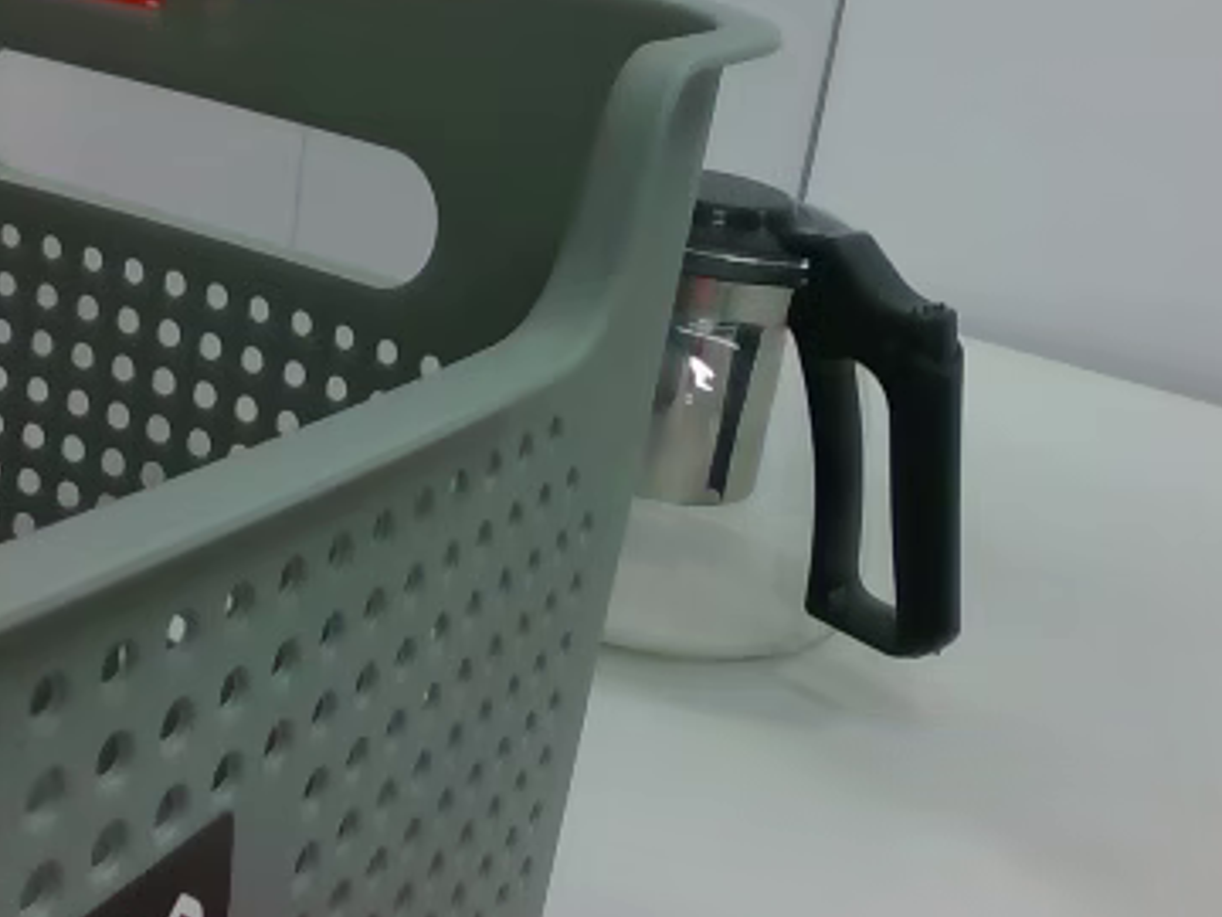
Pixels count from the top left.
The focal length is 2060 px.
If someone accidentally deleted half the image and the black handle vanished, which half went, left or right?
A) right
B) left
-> A
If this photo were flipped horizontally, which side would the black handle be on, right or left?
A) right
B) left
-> B
